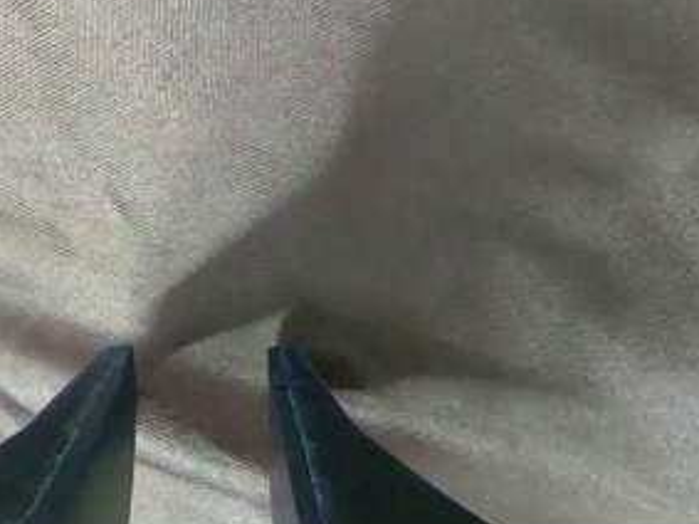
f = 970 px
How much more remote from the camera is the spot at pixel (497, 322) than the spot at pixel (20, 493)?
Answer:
5.1 cm.
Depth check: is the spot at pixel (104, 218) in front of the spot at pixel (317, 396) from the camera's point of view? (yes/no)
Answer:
No.
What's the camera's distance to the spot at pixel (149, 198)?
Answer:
13.8 cm.
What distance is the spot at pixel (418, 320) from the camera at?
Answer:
14.0 cm.
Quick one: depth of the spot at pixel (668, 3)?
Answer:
10.9 cm.
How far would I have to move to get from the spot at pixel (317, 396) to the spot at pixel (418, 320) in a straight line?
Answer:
2.5 cm.
